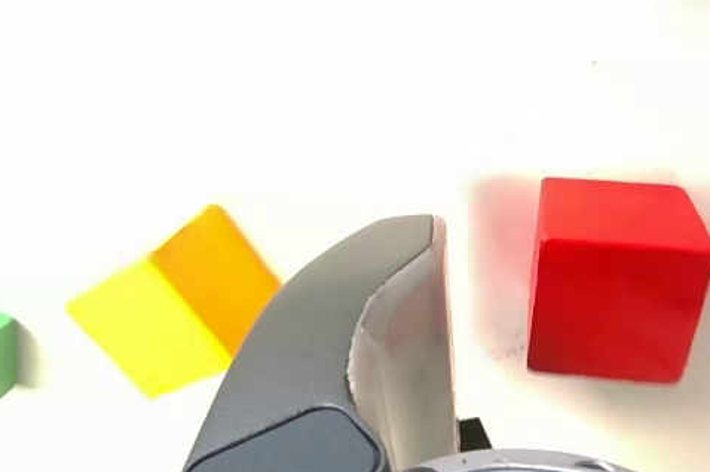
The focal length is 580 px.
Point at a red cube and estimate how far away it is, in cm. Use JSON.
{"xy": [618, 281], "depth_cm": 13.8}
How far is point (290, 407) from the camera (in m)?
0.075
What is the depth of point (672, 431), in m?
0.209
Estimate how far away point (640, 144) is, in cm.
16.1
